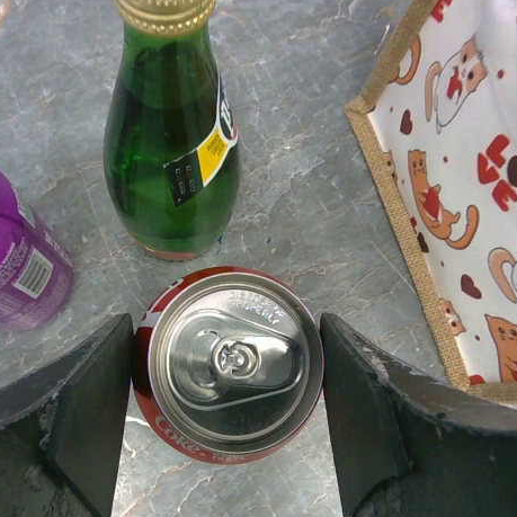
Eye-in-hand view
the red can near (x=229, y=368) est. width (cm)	5.7
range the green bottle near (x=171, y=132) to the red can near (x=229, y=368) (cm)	8.5
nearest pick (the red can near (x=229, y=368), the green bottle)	red can
